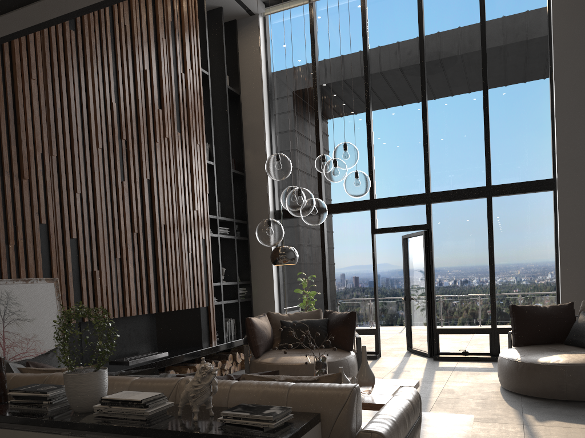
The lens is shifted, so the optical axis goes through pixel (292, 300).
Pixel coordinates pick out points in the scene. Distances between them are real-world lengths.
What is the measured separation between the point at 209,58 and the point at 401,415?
743cm

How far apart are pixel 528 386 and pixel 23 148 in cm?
528

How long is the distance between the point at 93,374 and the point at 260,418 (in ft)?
3.19

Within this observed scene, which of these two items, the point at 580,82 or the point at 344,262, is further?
the point at 344,262

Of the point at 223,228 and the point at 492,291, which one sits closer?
the point at 492,291

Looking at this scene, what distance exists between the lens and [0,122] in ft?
14.0

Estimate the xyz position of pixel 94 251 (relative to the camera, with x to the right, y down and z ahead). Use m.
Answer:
(-2.05, -0.50, 5.18)

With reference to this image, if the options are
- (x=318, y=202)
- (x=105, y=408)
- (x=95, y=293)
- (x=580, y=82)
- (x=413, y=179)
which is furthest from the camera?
(x=413, y=179)

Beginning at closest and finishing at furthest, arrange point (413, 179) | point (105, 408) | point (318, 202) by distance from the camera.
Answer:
point (105, 408)
point (318, 202)
point (413, 179)

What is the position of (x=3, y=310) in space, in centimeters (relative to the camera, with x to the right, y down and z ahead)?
(-242, 9, 418)

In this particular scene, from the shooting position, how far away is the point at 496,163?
721 cm

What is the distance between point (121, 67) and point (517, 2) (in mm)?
5466

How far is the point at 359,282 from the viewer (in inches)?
320

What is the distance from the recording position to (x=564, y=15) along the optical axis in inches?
257

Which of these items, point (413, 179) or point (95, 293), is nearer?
point (95, 293)

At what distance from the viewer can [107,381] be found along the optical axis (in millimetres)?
2606

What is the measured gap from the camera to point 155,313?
6728 millimetres

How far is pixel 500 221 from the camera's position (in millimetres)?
7236

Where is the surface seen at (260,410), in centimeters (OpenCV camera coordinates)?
(-14, 48, 219)

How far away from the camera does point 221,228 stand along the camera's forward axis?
790cm

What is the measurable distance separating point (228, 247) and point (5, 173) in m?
4.17

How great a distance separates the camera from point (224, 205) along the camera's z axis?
26.9ft

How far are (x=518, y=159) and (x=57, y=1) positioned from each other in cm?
646
